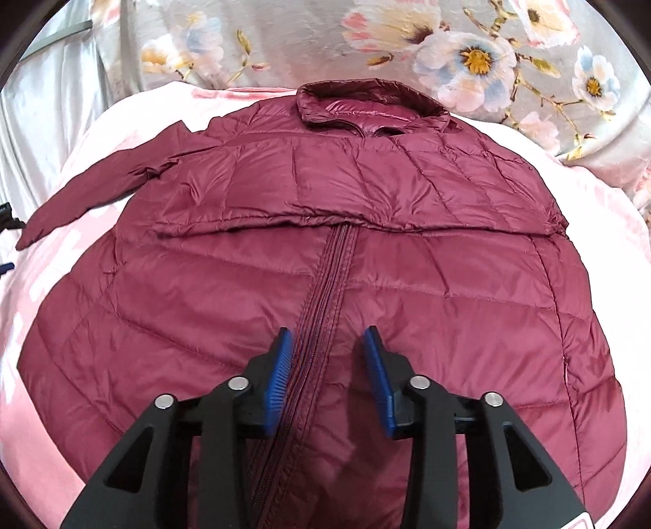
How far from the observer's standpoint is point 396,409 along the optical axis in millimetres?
67

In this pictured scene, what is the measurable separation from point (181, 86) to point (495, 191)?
70.7 cm

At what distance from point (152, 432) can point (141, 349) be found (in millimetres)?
76

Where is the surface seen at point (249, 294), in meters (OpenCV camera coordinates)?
(-0.043, 0.012, 0.134)

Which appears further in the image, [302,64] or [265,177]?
[302,64]

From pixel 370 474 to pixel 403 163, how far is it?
0.840 ft

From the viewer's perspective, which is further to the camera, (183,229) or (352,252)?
(183,229)

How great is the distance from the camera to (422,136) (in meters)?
0.26

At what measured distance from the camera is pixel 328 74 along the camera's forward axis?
40.0 cm

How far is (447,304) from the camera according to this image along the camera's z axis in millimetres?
127

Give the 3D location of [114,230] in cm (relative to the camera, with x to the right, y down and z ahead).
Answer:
(-21.7, -4.3, 18.5)

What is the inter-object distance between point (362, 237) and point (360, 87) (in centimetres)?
32.6

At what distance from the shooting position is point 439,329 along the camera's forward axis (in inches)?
4.57

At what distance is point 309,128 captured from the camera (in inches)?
11.95

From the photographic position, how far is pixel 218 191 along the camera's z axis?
0.21m

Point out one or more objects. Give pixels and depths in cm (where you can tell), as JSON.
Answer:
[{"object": "grey floral sheet", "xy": [468, 53]}, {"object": "pink blanket", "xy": [122, 122]}, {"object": "maroon quilted puffer jacket", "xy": [326, 252], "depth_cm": 15.6}]

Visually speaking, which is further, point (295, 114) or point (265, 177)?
point (295, 114)

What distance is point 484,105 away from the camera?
36.4 cm
